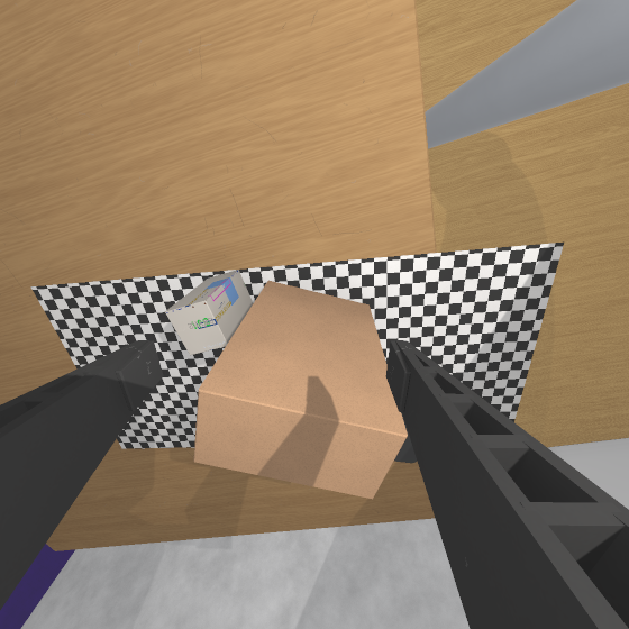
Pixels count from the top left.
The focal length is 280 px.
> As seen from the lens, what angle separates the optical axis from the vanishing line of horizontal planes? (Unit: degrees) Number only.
64
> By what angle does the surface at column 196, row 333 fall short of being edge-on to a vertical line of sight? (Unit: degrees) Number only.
90
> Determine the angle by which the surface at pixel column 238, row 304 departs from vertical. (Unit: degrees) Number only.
0
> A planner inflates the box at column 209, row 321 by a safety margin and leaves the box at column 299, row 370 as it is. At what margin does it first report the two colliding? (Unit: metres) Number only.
0.012
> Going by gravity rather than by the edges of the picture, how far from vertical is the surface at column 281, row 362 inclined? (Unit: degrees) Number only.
0
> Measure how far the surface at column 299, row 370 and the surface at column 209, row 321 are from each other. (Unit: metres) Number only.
0.106
